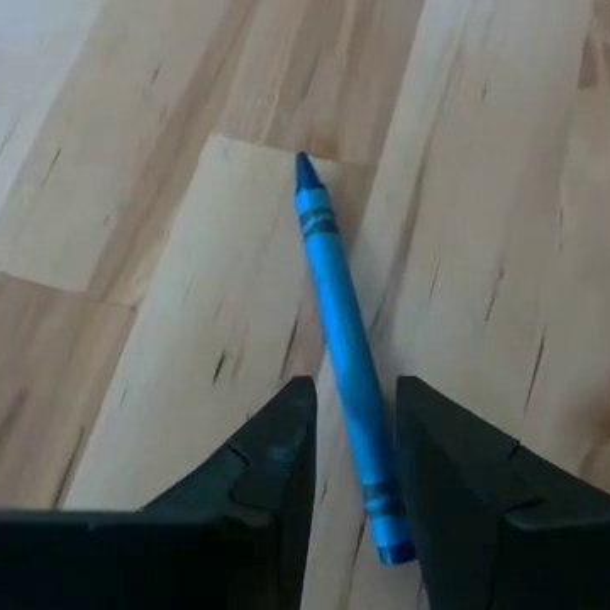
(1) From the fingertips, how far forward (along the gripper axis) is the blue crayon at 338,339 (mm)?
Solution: 13 millimeters.
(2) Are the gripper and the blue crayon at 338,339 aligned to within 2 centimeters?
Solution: Yes.
